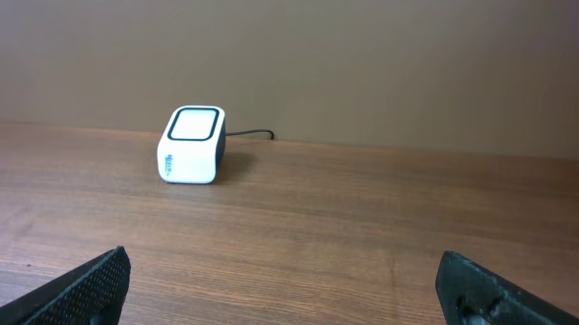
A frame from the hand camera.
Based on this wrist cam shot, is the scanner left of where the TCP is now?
Yes

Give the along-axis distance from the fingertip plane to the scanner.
About 36.8cm

